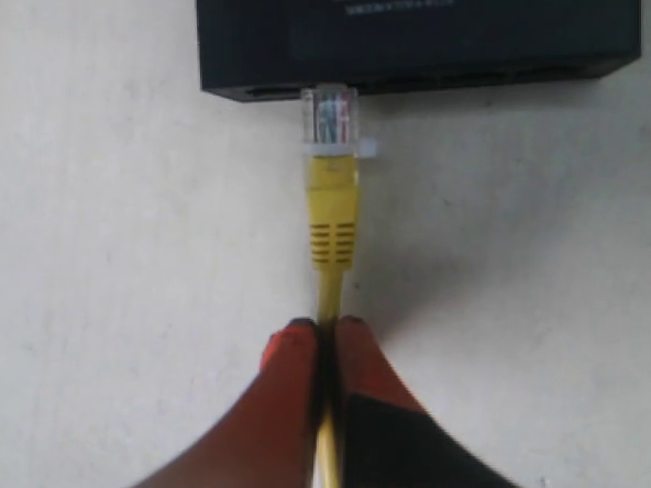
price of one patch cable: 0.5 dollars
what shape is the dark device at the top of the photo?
it looks like a rectangular box with slightly rounded corners.
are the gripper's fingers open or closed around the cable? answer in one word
closed
Measure the straight-line distance from the surface at <143, 347> to the surface at <356, 430>.
They're about 8.9 cm apart.
The surface at <591, 387> is how far from the black network box located at <414, 29>?
8.8 cm or so.
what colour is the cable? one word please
yellow
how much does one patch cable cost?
0.5 dollars
